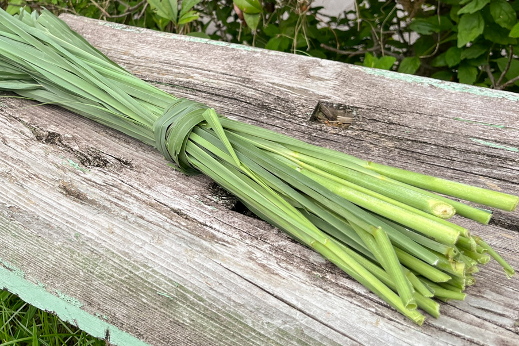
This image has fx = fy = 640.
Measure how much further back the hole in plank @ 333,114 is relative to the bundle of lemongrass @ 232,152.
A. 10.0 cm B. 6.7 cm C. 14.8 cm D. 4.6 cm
A.
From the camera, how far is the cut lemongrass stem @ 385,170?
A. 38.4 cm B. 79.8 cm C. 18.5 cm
A.
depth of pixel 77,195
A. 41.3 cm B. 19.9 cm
A.
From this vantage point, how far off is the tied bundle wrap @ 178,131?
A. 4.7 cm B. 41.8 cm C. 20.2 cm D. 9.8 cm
B.
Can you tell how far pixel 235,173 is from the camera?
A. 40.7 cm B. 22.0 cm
A.
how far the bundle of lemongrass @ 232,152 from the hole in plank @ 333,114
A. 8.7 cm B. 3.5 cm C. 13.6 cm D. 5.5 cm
C.
